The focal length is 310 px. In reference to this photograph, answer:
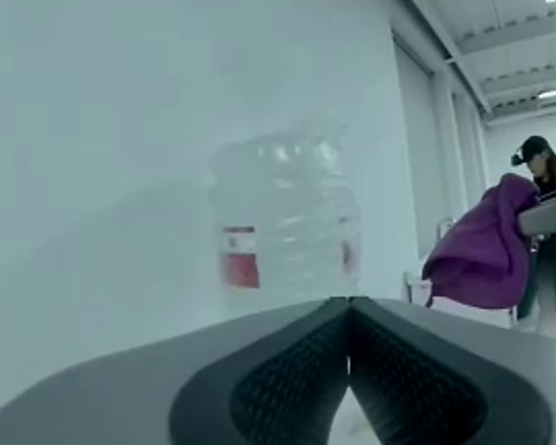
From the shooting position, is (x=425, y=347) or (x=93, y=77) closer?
(x=425, y=347)

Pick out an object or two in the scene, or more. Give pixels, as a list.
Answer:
- cloth (484,248)
- bottle (283,211)

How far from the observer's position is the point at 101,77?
58.8cm

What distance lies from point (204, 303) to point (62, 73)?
1.947ft

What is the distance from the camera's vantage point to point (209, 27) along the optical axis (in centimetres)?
75.5

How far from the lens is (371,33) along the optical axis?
1.400 metres

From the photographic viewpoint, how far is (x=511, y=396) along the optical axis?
0.054 metres

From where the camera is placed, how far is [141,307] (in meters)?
0.676

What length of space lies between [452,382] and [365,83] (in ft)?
4.920

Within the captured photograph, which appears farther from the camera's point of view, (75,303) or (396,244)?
(396,244)

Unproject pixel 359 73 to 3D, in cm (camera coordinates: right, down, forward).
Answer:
(37.0, -69.5, 129.9)

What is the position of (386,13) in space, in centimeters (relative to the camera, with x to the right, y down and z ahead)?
(64.4, -128.8, 154.8)

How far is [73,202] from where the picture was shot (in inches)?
22.71

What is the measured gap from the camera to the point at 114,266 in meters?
0.637

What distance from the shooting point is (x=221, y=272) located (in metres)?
0.817

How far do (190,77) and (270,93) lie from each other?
28.3 centimetres

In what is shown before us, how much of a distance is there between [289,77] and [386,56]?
89.1cm

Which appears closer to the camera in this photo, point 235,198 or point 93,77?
point 93,77
